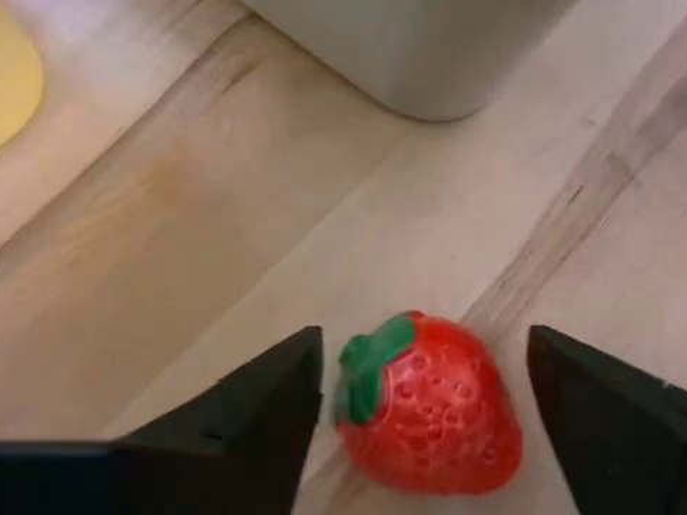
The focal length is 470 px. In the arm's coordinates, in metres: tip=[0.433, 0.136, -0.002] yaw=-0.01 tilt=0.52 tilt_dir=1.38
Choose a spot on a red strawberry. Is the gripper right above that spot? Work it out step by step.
Red strawberry: pixel (425, 408)
Spot straight below the gripper: (428, 342)
Gap right in the picture ~ -0.005 m
Gap up in the picture ~ -0.012 m
Picture right, in the arm's axes = (cos(yaw), sin(yaw)) = (cos(-0.01), sin(-0.01)) = (1.000, -0.010)
Picture up, in the arm's axes = (-sin(yaw), cos(yaw)) = (0.010, 1.000)
Move = gap right * picture right + gap up * picture up = -0.005 * (1.000, -0.010) + (-0.012) * (0.010, 1.000) = (-0.005, -0.012) m
Goal = tip + move = (0.433, 0.136) + (-0.005, -0.012) = (0.428, 0.124) m
Distance to move = sqrt((-0.005)**2 + (-0.012)**2) = 0.013 m
Lined up (within 0.02 m)? 0.013 < 0.02, so yes
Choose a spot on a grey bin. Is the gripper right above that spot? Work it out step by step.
Grey bin: pixel (418, 50)
Spot straight below the gripper: (428, 342)
Gap right in the picture ~ -0.005 m
Gap up in the picture ~ 0.061 m
Picture right, in the arm's axes = (cos(yaw), sin(yaw)) = (cos(-0.01), sin(-0.01)) = (1.000, -0.010)
Picture up, in the arm's axes = (-sin(yaw), cos(yaw)) = (0.010, 1.000)
Move = gap right * picture right + gap up * picture up = -0.005 * (1.000, -0.010) + 0.061 * (0.010, 1.000) = (-0.004, 0.061) m
Goal = tip + move = (0.433, 0.136) + (-0.004, 0.061) = (0.429, 0.197) m
Distance to move = sqrt((-0.004)**2 + 0.061**2) = 0.061 m
Lined up (within 0.02 m)? 0.061 >= 0.02, so no
